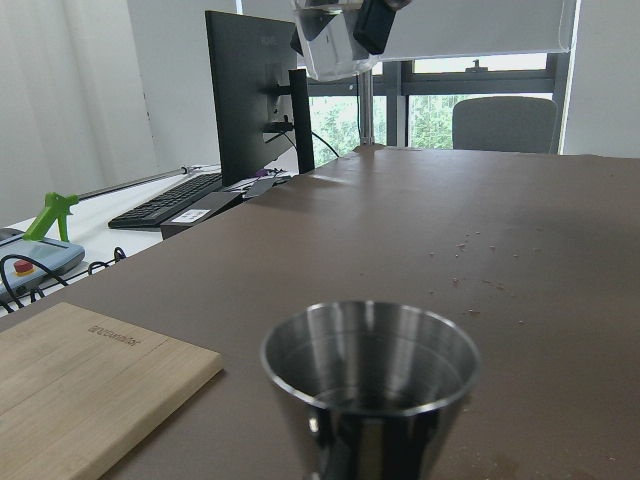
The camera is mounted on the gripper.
**Question:** Can you tell me which is farther away, the spot at <101, 412> or the spot at <229, 287>?
**Answer:** The spot at <229, 287>.

**Question:** Can you tell how far the spot at <219, 127> is from the camera?
**Answer:** 875mm.

**Question:** Of the spot at <407, 161> and the spot at <528, 34>, which sits deeper in the scene?
**Answer:** The spot at <528, 34>.

